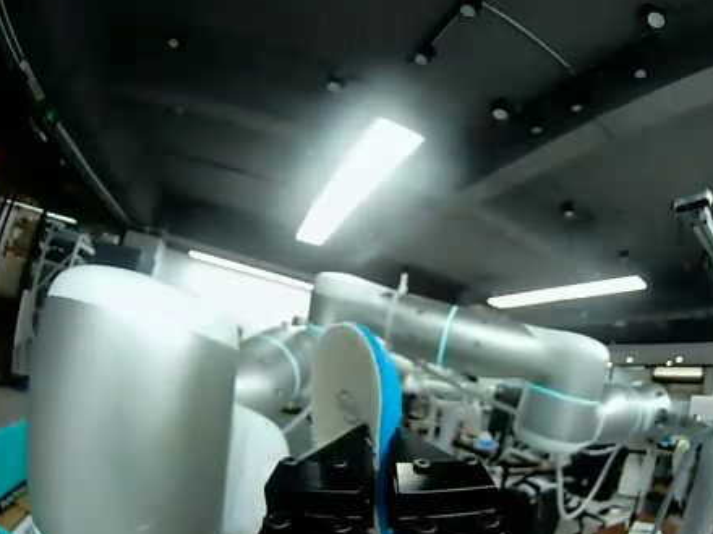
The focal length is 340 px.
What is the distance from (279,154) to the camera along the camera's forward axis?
3145mm

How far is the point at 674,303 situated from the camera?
10.764 feet

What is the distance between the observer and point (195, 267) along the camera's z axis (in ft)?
16.128

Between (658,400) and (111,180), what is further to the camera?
(111,180)

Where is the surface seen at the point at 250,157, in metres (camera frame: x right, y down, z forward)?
(-1.083, -1.131, 3.268)

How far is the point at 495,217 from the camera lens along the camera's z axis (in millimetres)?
3085

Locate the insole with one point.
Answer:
(342, 389)

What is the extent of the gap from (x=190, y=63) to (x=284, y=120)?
98.7 cm

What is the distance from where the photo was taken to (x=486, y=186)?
254.8 cm

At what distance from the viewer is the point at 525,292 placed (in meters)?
3.891

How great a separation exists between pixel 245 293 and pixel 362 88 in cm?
361.0

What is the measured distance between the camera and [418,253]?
434.2cm

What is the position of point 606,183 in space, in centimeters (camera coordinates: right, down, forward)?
(207.4, -77.9, 227.0)

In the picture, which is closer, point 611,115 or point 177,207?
point 611,115

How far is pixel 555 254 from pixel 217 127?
3738mm

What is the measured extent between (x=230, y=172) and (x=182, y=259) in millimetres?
2088

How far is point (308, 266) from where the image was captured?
4.906 metres

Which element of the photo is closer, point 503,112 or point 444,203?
point 503,112
